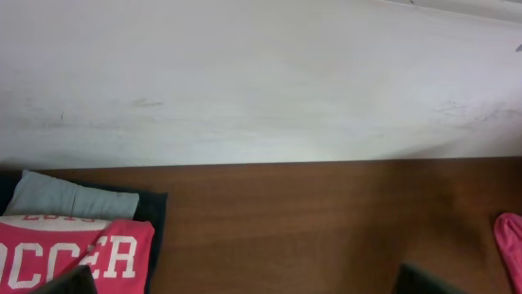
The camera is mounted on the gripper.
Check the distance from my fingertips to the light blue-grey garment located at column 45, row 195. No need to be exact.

Close to 0.40 metres.

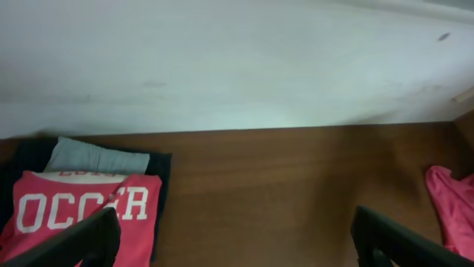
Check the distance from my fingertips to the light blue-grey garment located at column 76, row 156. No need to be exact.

Close to 0.40 metres.

